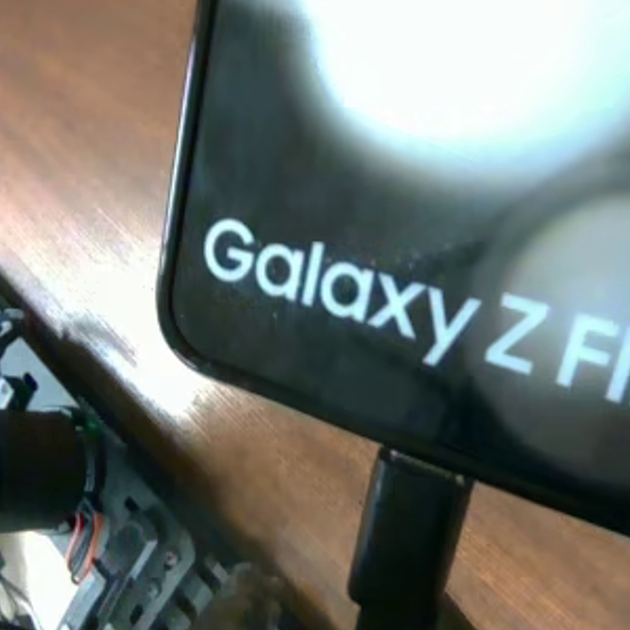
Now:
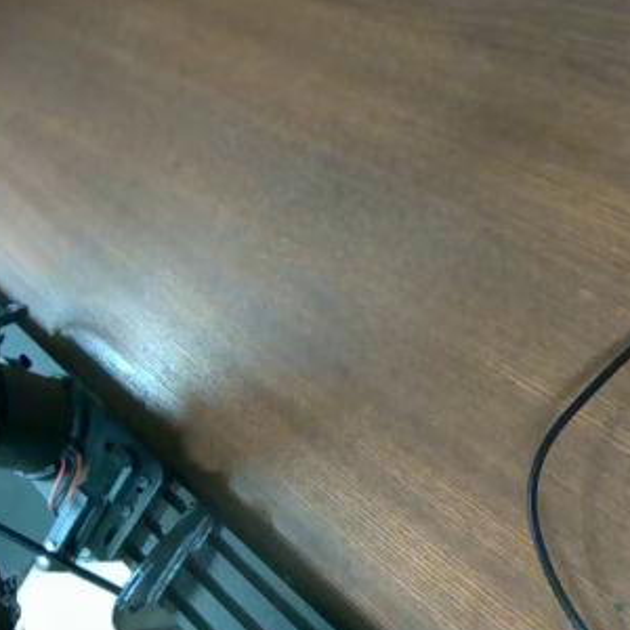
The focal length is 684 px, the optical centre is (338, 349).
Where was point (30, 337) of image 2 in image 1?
[33, 349]
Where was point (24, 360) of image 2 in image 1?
[28, 380]
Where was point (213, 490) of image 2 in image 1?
[257, 563]
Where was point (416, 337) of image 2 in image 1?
hidden
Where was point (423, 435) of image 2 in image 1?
[524, 532]
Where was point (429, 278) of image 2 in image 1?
hidden
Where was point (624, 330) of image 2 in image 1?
out of view
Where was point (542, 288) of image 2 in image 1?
out of view
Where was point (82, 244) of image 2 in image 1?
[92, 227]
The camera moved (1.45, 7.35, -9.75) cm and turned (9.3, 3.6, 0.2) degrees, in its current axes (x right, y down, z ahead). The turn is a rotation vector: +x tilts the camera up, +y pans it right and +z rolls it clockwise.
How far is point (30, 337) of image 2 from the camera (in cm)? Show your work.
Match in image 1: (33, 349)
Lens distortion: small
Without the rotation = (33, 349) rotated by (-9.3, -3.6, -0.2) degrees = (-25, 464)
Parallax in y = 464 − 337 = 127 px
Pixels from centre = 464 − 349 = 115 px
Depth = (focal length × move down − pixels from centre × move ahead) ÷ parallax = (684 × 7.35 − 115 × (-9.75)) ÷ 127 = (5027.4 − (-1121.25)) ÷ 127 = 6148.65 ÷ 127 = 48.4 cm
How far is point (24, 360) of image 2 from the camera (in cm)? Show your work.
Match in image 1: (28, 380)
Lens distortion: small
Without the rotation = (28, 380) rotated by (-9.3, -3.6, -0.2) degrees = (-33, 497)
Parallax in y = 497 − 360 = 137 px
Pixels from centre = 497 − 349 = 148 px
Depth = (focal length × move down − pixels from centre × move ahead) ÷ parallax = (684 × 7.35 − 148 × (-9.75)) ÷ 137 = (5027.4 − (-1443)) ÷ 137 = 6470.4 ÷ 137 = 47.2 cm
